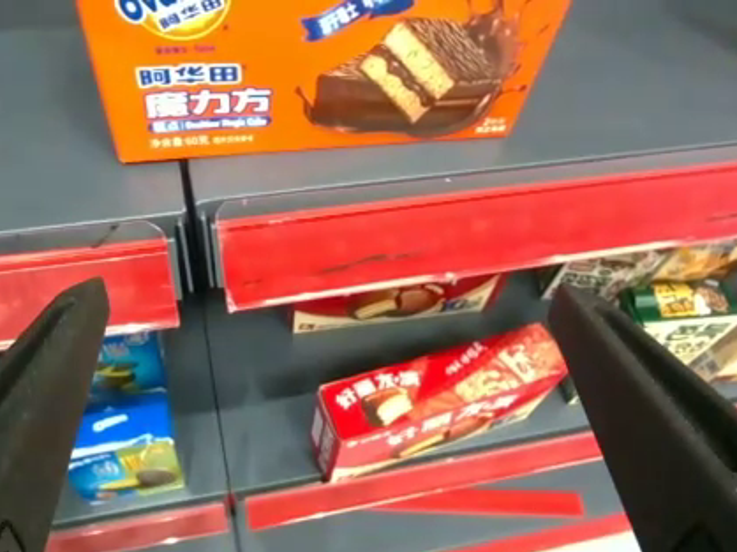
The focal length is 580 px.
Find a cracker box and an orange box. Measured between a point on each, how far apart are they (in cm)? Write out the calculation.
Cracker box: pixel (418, 404), depth ≈ 53.5 cm
Orange box: pixel (233, 76), depth ≈ 23.2 cm
Offset across the image ≈ 22.9 cm
Depth offset = 53.5 − 23.2 = 30.3 cm
Straight-line distance = √(offset across the image² + depth offset²) = √(22.9² + 30.3²) = 38.0 cm
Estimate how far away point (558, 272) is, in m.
0.674
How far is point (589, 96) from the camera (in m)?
0.298
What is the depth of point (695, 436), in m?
0.082
